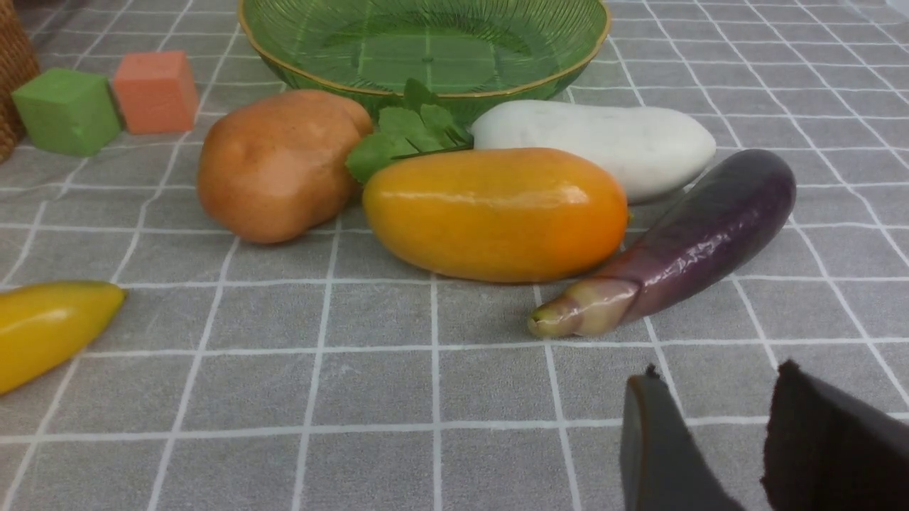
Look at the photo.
(1) Which horizontal direction in the frame leads the eggplant at (724, 221) to the orange cube at (153, 82)?
Solution: left
(2) Is the width of the green cube at (64, 101) larger than 8.9 cm?
Solution: no
(3) What horizontal direction, left or right, takes the eggplant at (724, 221) to the basket at (20, 68) in this picture?
Solution: left
(4) Which lateral direction should the green cube at (64, 101) be displaced in so that it is horizontally centred in the frame, the camera remaining stationary?
Solution: right
(5) Is the eggplant at (724, 221) under 6 cm wide?
Solution: yes
